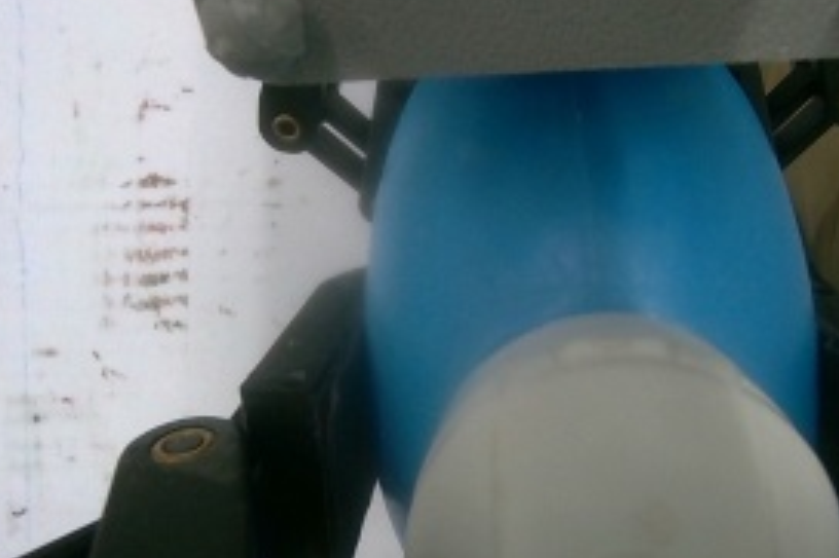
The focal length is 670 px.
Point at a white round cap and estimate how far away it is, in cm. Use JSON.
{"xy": [627, 516], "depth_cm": 5.5}
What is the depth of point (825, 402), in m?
0.082
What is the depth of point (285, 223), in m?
0.310
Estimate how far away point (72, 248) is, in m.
0.308
